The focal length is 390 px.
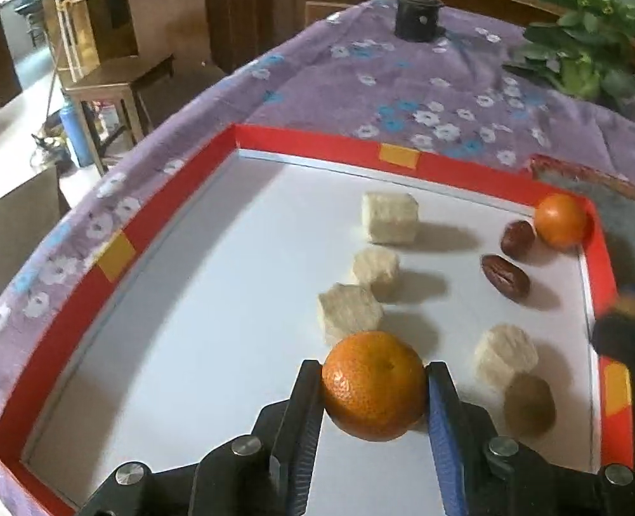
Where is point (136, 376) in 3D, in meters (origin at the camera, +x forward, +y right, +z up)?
(0.166, -0.088, -0.054)

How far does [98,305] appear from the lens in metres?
0.184

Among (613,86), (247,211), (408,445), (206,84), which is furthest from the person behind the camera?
(206,84)

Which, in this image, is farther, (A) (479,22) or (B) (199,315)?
(A) (479,22)

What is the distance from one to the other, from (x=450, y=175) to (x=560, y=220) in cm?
7.7

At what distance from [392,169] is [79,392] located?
9.05 inches

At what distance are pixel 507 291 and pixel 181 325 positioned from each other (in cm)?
16.6

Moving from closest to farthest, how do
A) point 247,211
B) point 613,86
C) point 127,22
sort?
point 247,211
point 613,86
point 127,22

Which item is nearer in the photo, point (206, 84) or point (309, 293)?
point (309, 293)

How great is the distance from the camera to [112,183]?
0.261 metres

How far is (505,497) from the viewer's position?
0.194ft

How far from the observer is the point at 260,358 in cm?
17.2

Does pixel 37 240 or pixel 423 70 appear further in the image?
pixel 37 240

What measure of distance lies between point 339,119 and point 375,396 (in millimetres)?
276

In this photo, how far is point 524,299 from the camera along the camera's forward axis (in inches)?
7.40

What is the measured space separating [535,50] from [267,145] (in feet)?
1.121

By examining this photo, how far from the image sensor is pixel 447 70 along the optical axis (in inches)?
15.91

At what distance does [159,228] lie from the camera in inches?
8.80

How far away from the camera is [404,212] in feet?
0.660

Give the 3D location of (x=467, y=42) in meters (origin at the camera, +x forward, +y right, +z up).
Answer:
(0.481, 0.207, 0.321)

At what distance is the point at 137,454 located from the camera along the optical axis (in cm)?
14.1

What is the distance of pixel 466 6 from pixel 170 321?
1.328m

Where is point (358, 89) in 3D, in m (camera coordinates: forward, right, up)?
(0.363, 0.036, 0.168)
